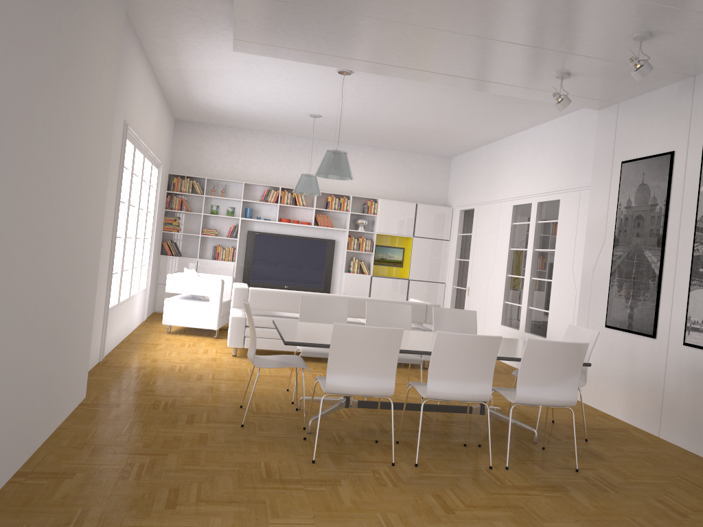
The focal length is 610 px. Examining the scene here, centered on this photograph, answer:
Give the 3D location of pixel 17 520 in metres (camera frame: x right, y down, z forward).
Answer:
(-1.54, 1.25, 2.81)

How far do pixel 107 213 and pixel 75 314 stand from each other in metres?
1.87

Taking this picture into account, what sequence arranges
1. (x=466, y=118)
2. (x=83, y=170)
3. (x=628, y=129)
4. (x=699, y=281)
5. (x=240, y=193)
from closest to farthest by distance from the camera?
1. (x=83, y=170)
2. (x=699, y=281)
3. (x=628, y=129)
4. (x=466, y=118)
5. (x=240, y=193)

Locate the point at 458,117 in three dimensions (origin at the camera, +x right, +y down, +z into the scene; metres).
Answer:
(1.54, -1.93, 8.80)

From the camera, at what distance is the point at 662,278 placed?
5.72 metres

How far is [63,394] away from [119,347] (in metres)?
3.08

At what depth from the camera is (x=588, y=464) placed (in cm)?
452

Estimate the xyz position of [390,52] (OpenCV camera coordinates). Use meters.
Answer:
(0.37, -1.88, 5.78)

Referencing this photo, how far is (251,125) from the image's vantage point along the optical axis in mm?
10994

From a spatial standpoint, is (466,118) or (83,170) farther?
(466,118)

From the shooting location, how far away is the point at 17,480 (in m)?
3.24

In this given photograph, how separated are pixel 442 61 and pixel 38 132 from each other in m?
3.91

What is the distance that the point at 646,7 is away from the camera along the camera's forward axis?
4289mm

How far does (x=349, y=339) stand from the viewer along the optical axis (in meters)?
3.96

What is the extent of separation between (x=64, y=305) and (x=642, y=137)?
18.2ft

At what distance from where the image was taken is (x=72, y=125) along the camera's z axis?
3749 millimetres

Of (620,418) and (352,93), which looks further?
(352,93)

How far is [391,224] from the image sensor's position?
456 inches

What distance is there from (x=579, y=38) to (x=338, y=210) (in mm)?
6856

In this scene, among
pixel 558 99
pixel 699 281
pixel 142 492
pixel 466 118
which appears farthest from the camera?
pixel 466 118

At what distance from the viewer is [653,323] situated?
18.9ft

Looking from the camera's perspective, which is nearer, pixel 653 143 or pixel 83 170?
pixel 83 170

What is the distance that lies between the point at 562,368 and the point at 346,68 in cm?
382
